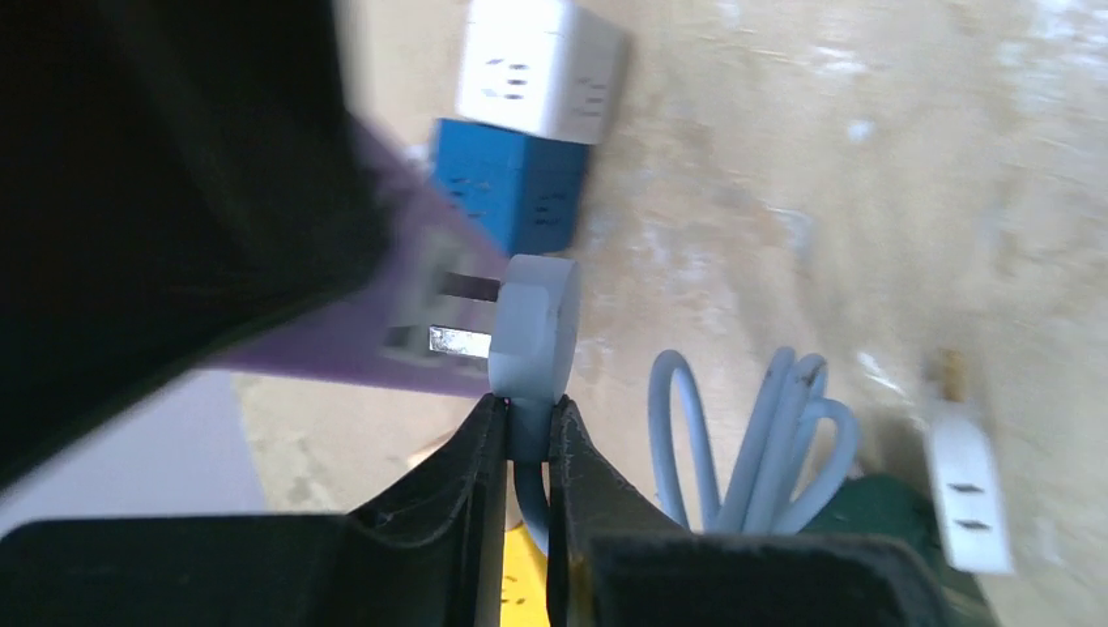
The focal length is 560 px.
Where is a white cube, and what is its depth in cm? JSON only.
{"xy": [544, 55], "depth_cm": 23.9}
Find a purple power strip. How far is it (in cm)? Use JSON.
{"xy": [356, 342], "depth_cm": 11.7}
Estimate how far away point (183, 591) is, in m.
0.03
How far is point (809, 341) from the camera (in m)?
0.26
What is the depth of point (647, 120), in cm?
28.0
